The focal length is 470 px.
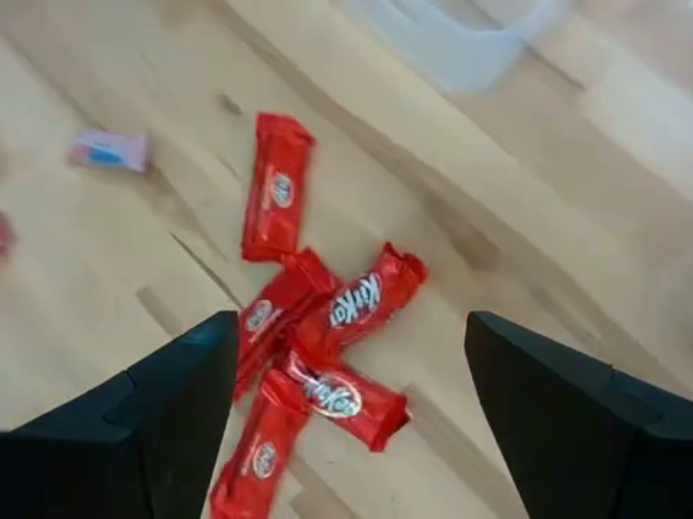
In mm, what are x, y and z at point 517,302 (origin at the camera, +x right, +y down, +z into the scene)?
(95, 24, 264)

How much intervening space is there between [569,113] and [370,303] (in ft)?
0.518

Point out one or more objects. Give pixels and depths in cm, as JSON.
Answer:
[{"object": "red bar", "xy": [354, 302], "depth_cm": 25.1}]

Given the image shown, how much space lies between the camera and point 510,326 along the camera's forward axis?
3.85 inches

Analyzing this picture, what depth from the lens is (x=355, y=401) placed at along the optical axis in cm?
25.4

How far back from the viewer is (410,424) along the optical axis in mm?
263

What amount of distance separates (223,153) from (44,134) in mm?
130

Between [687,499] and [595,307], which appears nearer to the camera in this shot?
[687,499]

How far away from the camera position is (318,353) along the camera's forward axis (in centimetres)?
25.2

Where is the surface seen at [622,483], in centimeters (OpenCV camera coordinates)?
(3.7, 3.0, 6.3)

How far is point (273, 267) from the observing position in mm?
279

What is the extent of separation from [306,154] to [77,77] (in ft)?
0.566

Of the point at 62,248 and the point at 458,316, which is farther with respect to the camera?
the point at 62,248

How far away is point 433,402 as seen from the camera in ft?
0.862

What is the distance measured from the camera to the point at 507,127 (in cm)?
27.3

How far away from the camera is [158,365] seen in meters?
0.072

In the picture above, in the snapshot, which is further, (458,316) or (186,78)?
(186,78)

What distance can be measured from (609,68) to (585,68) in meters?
0.013
